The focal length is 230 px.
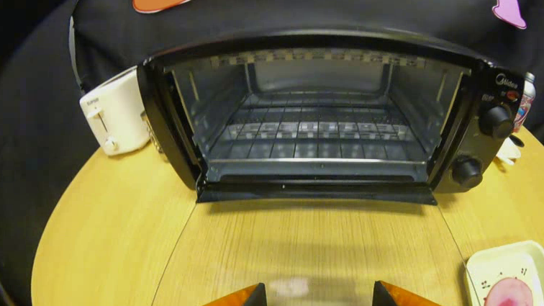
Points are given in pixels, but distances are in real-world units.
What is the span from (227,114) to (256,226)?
165 millimetres

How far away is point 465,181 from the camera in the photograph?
15.4cm

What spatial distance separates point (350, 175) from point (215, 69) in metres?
0.200

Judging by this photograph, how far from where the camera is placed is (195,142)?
0.218 meters

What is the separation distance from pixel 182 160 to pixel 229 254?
11.0 cm

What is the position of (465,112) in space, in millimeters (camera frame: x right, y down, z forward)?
(149, -46, 135)

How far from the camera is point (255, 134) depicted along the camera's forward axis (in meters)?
0.279

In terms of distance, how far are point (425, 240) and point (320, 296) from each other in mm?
121

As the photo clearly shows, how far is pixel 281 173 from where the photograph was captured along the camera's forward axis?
226 millimetres

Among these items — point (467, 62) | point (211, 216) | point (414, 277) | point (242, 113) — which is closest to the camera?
point (467, 62)

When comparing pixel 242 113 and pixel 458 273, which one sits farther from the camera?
pixel 242 113

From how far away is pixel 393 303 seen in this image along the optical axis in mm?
86

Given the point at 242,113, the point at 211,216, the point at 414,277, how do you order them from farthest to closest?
the point at 242,113, the point at 211,216, the point at 414,277

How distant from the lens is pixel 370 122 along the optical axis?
271 mm

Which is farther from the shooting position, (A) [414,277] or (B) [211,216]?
(B) [211,216]

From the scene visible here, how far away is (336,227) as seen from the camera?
20.3 centimetres

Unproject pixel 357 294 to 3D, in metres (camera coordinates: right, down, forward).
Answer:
(0.065, 0.129, 0.144)

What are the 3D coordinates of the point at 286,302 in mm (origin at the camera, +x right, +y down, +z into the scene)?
(5, 135, 149)

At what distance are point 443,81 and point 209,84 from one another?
232 millimetres

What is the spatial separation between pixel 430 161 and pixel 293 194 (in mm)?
140

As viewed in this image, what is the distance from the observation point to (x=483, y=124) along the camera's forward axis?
5.00 inches

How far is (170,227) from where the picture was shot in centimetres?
23.4
